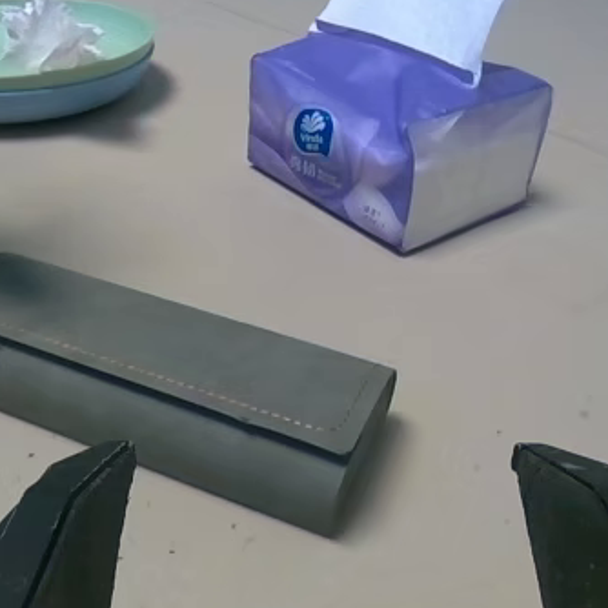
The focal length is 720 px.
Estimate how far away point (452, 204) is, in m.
0.331
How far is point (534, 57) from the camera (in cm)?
58.7
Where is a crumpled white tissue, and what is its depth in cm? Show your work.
Pixel: (48, 28)
Edge pixels: (7, 37), (96, 27)
Size in pixels = √((96 − 7)² + (37 − 27)²) = 90 px
Physical size ≈ 4.9 cm
Depth = focal length × physical size / size in pixels = 720 × 4.9 / 90 = 39.2 cm
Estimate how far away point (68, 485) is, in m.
0.103
